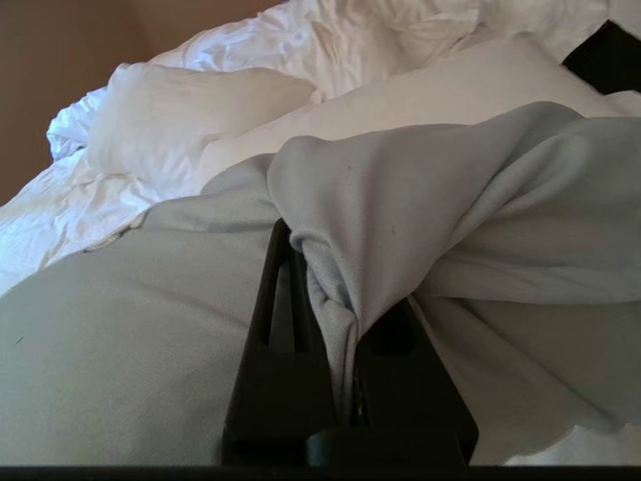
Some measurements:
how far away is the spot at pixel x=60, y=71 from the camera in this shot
~2.24 m
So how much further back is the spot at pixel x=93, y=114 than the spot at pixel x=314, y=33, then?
~0.32 m
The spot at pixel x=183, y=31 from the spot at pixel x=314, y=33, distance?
~1.81 m
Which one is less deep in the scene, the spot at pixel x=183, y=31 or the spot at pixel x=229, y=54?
the spot at pixel x=229, y=54
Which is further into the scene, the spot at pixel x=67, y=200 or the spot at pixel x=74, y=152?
the spot at pixel x=74, y=152
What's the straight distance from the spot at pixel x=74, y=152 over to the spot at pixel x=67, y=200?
~0.33 m
